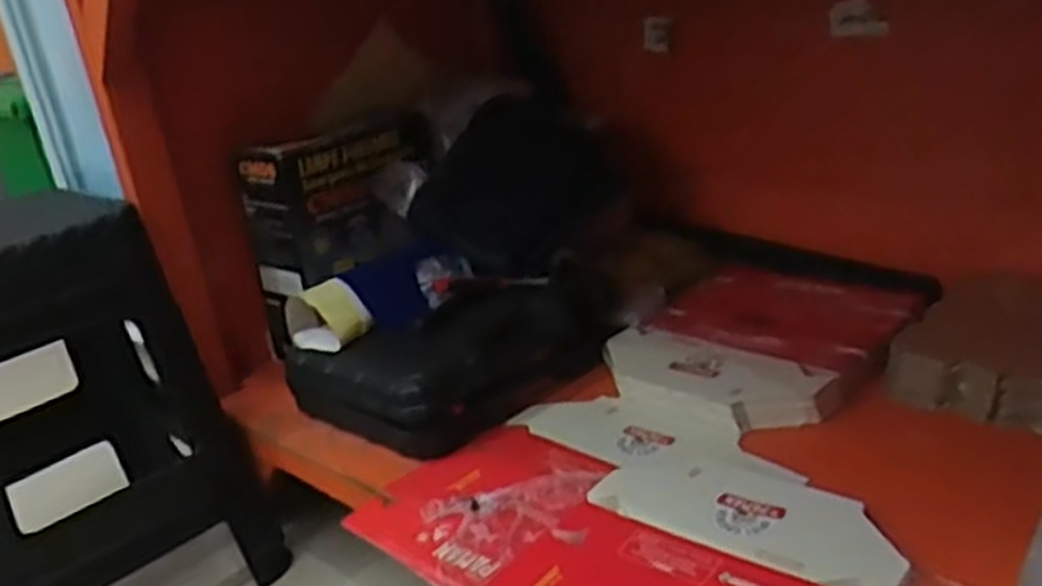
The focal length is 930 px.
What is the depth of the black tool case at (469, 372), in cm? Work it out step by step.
Edge pixels: (298, 408), (614, 307)
Physical size ≈ 41.7 cm
Size in pixels = √((614 - 298)² + (408 - 307)²) = 332 px
Distance = focal length × physical size / size in pixels = 930 × 41.7 / 332 = 116.8 cm
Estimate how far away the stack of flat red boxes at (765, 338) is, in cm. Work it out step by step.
Edge pixels: (606, 359), (924, 304)
Physical size ≈ 38.6 cm
Size in pixels = √((924 - 606)² + (359 - 304)²) = 323 px
Distance = focal length × physical size / size in pixels = 930 × 38.6 / 323 = 111.1 cm
